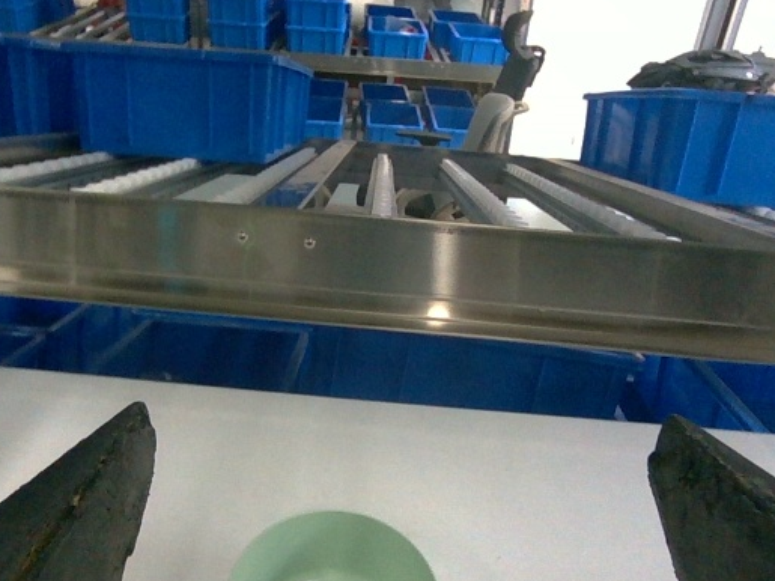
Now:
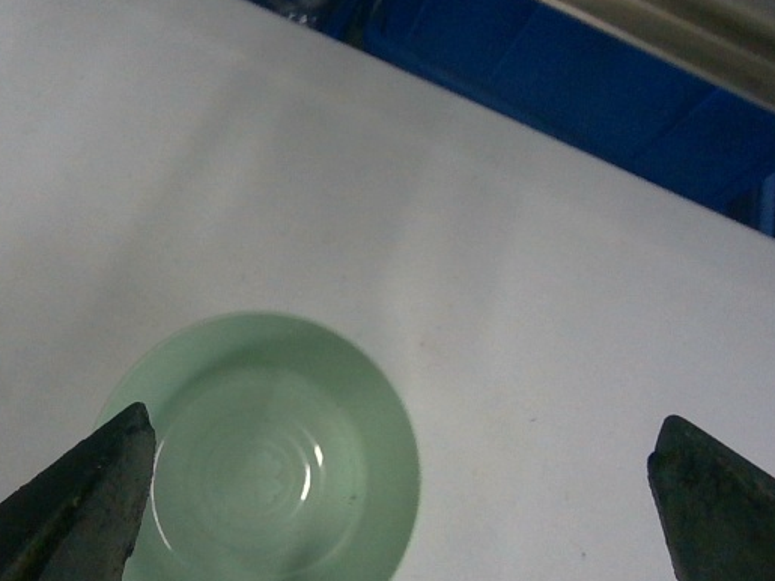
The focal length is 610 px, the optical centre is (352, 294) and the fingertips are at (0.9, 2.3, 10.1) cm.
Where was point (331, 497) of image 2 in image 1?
out of view
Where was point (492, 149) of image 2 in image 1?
[406, 421]
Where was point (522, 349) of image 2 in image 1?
[472, 524]
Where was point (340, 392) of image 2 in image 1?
[368, 572]
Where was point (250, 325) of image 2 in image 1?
[296, 530]
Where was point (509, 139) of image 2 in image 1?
[414, 413]
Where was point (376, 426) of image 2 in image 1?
out of view
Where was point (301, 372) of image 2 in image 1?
[337, 567]
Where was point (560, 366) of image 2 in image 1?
[500, 527]
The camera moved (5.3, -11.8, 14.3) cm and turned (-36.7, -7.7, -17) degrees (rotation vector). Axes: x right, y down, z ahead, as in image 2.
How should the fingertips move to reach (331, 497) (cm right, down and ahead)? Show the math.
In image 1: out of view, so can't triangulate
Estimated depth ≈ 24.3 cm
Right of the camera = (x − centre x) × depth ÷ focal length = (331 − 352) × 24.3 ÷ 610 = -0.8 cm
Down from the camera = (y − centre y) × depth ÷ focal length = (497 − 294) × 24.3 ÷ 610 = 8.1 cm
From the fingertips = (right, down, depth) − fingertips = (-0.8, 8.1, 24.3) − (0.9, 2.3, 10.1) = (-1.7, 5.8, 14.2) cm
If I closed now, would that point be between the fingertips? no
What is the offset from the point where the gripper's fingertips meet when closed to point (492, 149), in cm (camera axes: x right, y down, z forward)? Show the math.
In image 1: (406, 421)
Lens distortion: small
Corrected for the turn = (406, 421) rotated by (36.7, 7.7, 17) degrees = (518, 41)
Disparity in y = 41 − 149 = -108 px
Pixels from centre = 41 − 294 = -253 px
Depth = (focal length × move down − pixels from centre × move ahead) ÷ disparity = (610 × (-11.8) − (-253) × 14.3) ÷ (-108) = (-7198 − (-3617.9)) ÷ (-108) = -3580.1 ÷ (-108) = 33.1 cm
Right of the camera = (x − centre x) × depth ÷ focal length = (492 − 352) × 33.1 ÷ 610 = 7.6 cm
Down from the camera = (y − centre y) × depth ÷ focal length = (149 − 294) × 33.1 ÷ 610 = -7.9 cm
From the fingertips = (right, down, depth) − fingertips = (7.6, -7.9, 33.1) − (0.9, 2.3, 10.1) = (6.7, -10.2, 23.0) cm
If I closed now, would that point be between the fingertips? no
